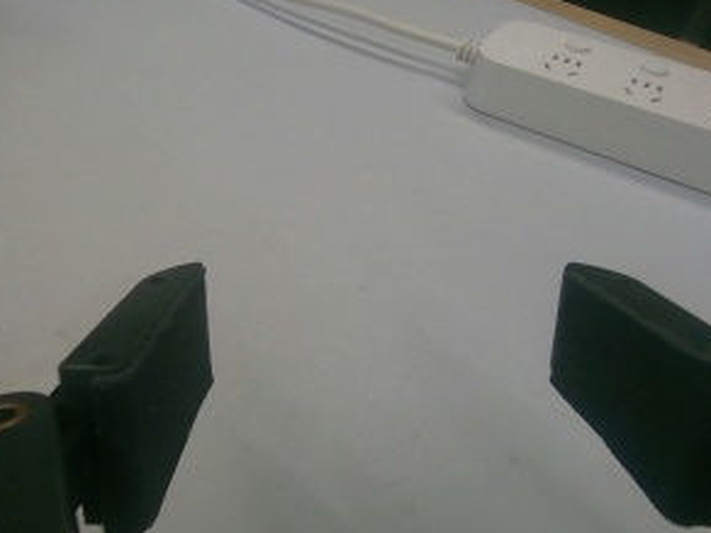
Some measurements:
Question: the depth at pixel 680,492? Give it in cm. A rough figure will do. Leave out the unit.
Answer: 8

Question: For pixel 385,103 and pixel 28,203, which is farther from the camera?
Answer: pixel 385,103

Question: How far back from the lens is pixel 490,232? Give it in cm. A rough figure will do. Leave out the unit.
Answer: 23

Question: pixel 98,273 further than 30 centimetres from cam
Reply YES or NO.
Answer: NO

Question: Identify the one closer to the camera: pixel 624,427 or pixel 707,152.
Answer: pixel 624,427

